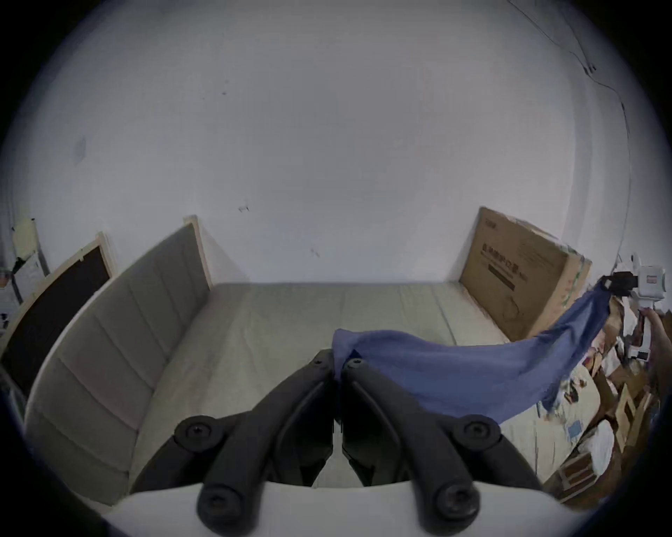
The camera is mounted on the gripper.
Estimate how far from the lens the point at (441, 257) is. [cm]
About 108.0 cm.
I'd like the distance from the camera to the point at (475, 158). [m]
About 0.791 m.
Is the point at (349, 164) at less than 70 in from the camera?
Yes.
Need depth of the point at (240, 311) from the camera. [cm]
About 82.2 cm.
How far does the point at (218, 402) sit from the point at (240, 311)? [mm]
About 438 mm.
